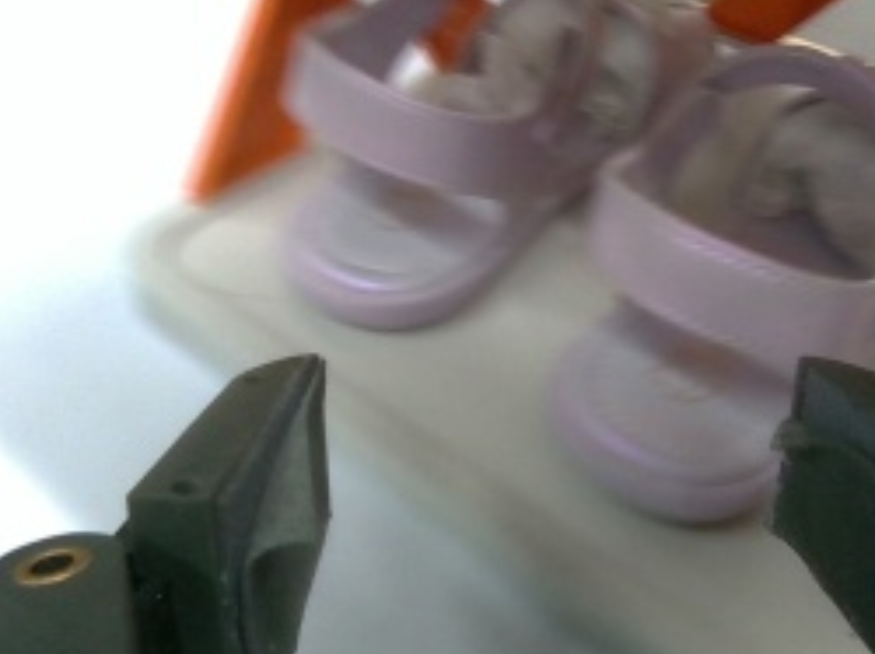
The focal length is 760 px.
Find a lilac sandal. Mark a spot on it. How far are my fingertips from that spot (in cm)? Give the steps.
Where the fingertips would meet: pixel (545, 397), depth ≈ 11.2 cm
Lilac sandal: pixel (474, 152), depth ≈ 16.1 cm
Forward = object depth - fingertip depth = 16.1 - 11.2 = 4.9 cm
Right of the fingertips ≈ -1.1 cm
Down from the fingertips ≈ -4.9 cm
Straight-line distance = sqrt(forward^2 + right^2 + down^2) = sqrt(4.9^2 + (-1.1)^2 + (-4.9)^2) = 7.0 cm
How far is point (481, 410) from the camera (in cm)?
17.6
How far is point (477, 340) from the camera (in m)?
0.191
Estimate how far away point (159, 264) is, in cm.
19.9
